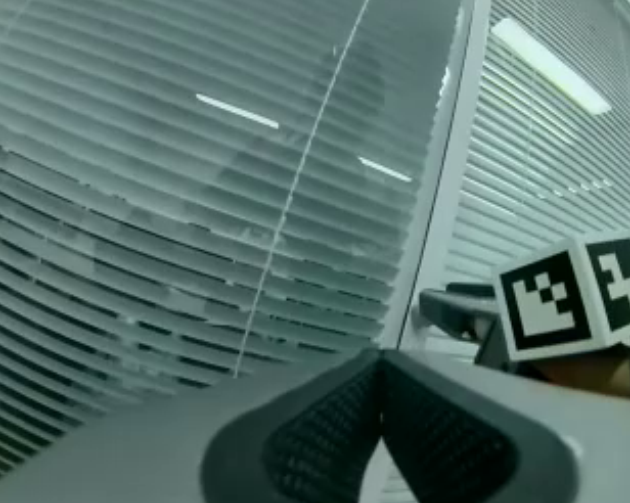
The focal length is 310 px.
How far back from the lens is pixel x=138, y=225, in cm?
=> 30.3
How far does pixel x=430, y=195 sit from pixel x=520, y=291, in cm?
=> 21.1
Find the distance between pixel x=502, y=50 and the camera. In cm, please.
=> 37.9
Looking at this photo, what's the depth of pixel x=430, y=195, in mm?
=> 350
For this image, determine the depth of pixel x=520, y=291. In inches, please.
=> 6.4
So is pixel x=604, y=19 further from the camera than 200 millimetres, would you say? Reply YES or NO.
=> YES
